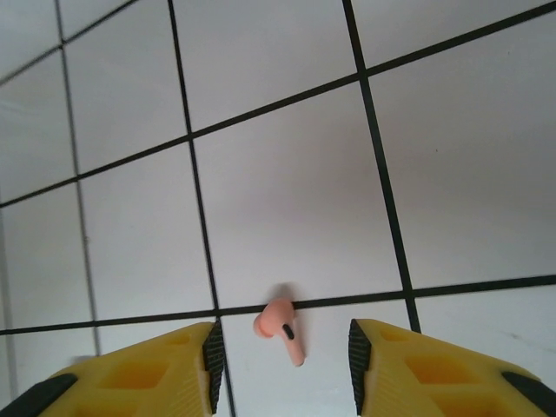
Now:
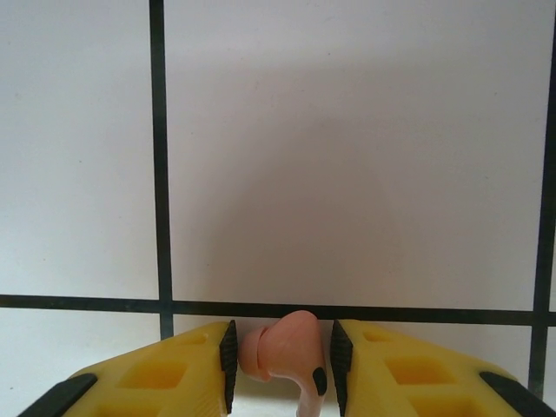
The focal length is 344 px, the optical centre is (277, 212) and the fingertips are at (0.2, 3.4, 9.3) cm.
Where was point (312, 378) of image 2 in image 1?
[283, 329]
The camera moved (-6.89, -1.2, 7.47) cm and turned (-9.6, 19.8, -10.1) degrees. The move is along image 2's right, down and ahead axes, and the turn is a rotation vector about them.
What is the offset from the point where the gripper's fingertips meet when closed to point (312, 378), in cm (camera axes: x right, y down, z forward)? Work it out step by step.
Match in image 1: (283, 329)
Lens distortion: small
With the camera's turn undone = (283, 329) rotated by (9.6, -19.8, 10.1) degrees = (146, 261)
Shift in x = 146 - 312 = -166 px
Pixels from centre = 146 - 277 = -131 px
Depth = (focal length * move right - pixels from centre * move ahead) / shift = (344 * (-6.89) - (-131) * 7.47) / (-166) = (-2370.16 - (-978.57)) / (-166) = -1391.59 / (-166) = 8.4 cm
Right of the camera = (x - centre x) * depth / focal length = (312 - 277) * 8.4 / 344 = 0.9 cm
Down from the camera = (y - centre y) * depth / focal length = (378 - 212) * 8.4 / 344 = 4.1 cm
Offset = (right, down, depth) - fingertips = (0.9, 4.1, 8.4) - (0.2, 3.4, 9.3) = (0.7, 0.7, -0.9) cm
Between the fingers? yes
